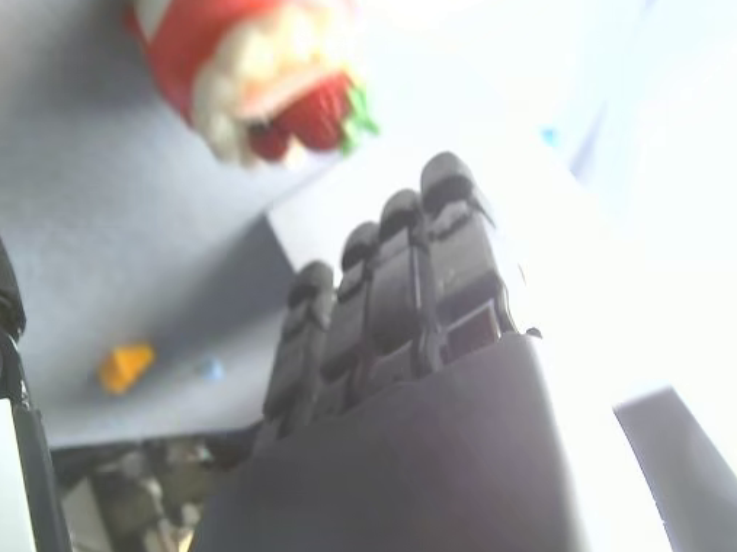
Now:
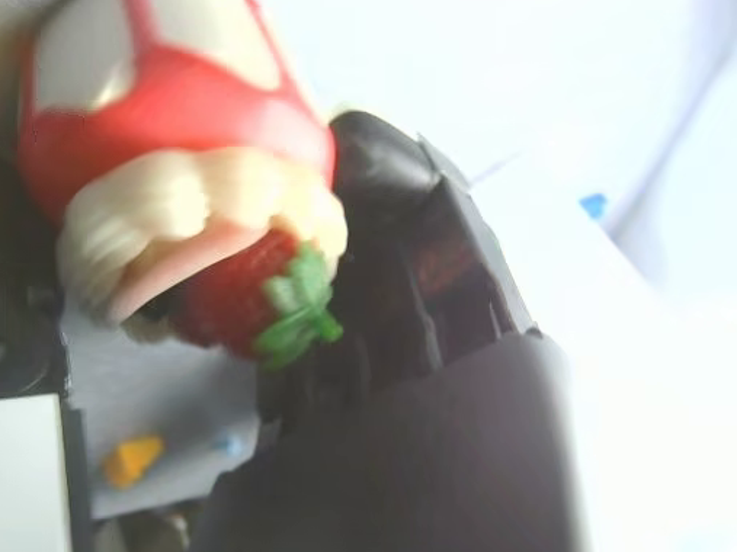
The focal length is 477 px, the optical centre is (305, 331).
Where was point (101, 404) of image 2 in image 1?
[104, 295]
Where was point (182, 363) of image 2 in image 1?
[178, 261]
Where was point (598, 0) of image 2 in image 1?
out of view
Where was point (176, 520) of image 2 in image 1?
[150, 484]
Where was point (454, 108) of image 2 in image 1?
[419, 19]
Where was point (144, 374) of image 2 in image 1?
[145, 266]
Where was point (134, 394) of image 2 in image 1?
[134, 289]
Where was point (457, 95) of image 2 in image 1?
[421, 6]
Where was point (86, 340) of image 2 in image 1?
[100, 217]
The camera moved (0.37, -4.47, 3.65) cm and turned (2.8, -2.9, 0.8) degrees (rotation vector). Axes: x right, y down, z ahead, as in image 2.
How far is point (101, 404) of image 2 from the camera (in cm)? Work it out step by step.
Same point in image 1: (104, 295)
Lens distortion: small
Without the rotation = (104, 295) rotated by (-2.8, 2.9, -0.8) degrees = (132, 321)
Disparity in y = 321 - 404 = -83 px
Pixels from centre = 321 - 331 = -10 px
Depth = (focal length * move down - pixels from centre * move ahead) / disparity = (477 * (-4.47) - (-10) * 3.65) / (-83) = (-2132.19 - (-36.5)) / (-83) = -2095.69 / (-83) = 25.2 cm
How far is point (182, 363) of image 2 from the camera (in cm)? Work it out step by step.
Same point in image 1: (178, 261)
Lens distortion: small
Without the rotation = (178, 261) rotated by (-2.8, 2.9, -0.8) degrees = (203, 287)
Disparity in y = 287 - 363 = -76 px
Pixels from centre = 287 - 331 = -44 px
Depth = (focal length * move down - pixels from centre * move ahead) / disparity = (477 * (-4.47) - (-44) * 3.65) / (-76) = (-2132.19 - (-160.6)) / (-76) = -1971.59 / (-76) = 25.9 cm
